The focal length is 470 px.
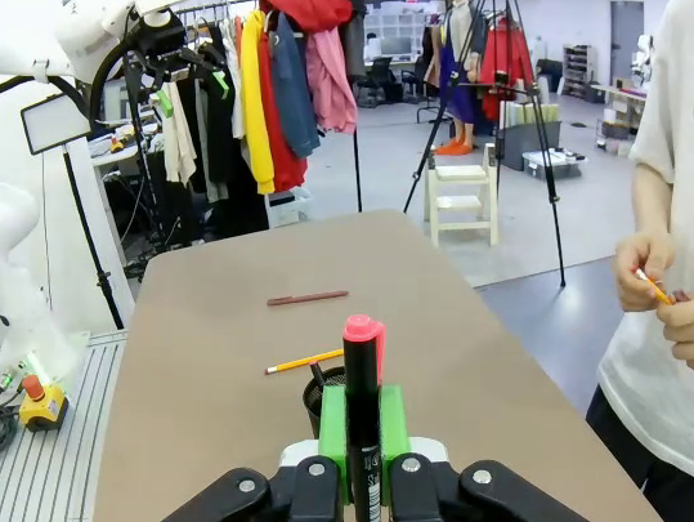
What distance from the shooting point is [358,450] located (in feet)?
0.428

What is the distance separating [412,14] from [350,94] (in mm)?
4184

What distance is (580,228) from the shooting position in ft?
9.796

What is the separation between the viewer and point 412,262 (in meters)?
0.884

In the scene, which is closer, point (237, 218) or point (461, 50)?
point (237, 218)

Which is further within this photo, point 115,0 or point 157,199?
point 157,199

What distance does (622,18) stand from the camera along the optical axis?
5493 millimetres

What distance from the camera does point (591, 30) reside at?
574.1 centimetres

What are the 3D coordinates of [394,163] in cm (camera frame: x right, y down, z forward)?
(45.6, -94.7, 444.2)

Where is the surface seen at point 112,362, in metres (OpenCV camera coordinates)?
(-0.507, 0.213, 0.907)

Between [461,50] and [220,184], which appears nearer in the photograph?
[220,184]

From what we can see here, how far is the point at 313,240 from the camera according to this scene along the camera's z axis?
1.008m

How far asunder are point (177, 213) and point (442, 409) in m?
2.861

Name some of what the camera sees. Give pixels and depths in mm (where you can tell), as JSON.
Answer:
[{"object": "holder", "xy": [316, 397]}, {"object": "thin yellow stick", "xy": [650, 288]}, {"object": "yellow pen", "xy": [305, 361]}, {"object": "red cap", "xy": [358, 328]}, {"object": "reddish-brown pen", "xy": [308, 298], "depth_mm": 806}]

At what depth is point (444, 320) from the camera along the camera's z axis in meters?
0.711

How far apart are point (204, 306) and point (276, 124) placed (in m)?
1.324

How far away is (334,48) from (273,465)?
1.915 meters

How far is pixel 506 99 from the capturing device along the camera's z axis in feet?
13.740
